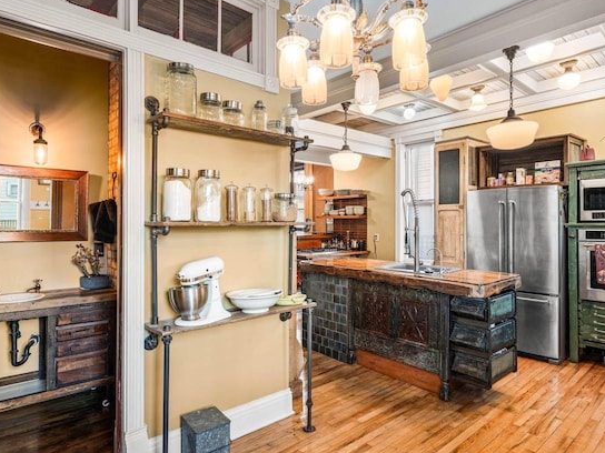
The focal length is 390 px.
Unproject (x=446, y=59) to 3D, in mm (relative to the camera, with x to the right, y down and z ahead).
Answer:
(1087, -1265, 2961)

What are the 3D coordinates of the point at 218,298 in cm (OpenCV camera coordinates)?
(-49, 42, 226)

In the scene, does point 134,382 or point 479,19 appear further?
point 479,19

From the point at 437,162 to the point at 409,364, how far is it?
282cm

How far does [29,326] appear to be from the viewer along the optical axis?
2.90 m

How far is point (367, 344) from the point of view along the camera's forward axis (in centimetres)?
365

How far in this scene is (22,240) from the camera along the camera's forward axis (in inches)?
115

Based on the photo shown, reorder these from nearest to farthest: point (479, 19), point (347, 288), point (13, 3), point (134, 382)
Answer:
point (13, 3)
point (134, 382)
point (479, 19)
point (347, 288)

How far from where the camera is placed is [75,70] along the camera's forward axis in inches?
125

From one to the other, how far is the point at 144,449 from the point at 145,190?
55.8 inches

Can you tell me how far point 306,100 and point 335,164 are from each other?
2825 mm

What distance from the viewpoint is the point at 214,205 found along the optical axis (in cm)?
222

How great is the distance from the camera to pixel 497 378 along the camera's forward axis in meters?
2.98

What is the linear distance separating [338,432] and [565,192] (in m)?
3.32

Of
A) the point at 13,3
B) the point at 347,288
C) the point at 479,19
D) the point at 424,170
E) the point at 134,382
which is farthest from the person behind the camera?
the point at 424,170

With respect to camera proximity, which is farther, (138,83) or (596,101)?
(596,101)

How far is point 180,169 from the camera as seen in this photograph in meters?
2.08

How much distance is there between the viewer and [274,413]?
2.67 meters

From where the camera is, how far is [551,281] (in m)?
3.92

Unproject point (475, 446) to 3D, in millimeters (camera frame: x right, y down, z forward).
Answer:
(1059, 1353, 2387)

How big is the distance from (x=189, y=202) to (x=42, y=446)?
1819 mm

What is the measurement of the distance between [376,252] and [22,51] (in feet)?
17.7

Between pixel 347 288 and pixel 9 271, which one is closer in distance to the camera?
pixel 9 271
